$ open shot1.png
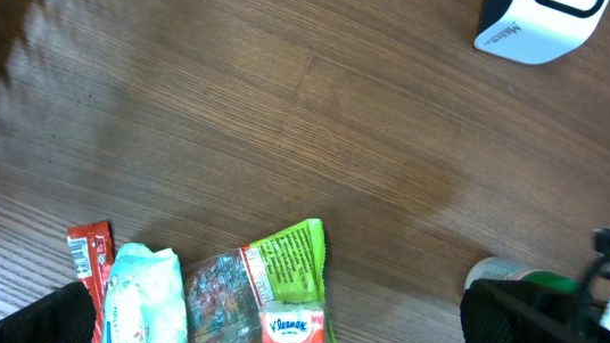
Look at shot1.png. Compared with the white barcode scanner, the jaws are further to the left in the image.
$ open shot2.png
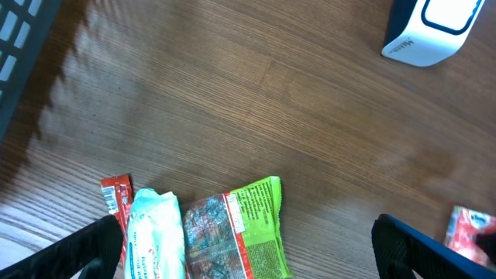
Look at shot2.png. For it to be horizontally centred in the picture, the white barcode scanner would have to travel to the left.
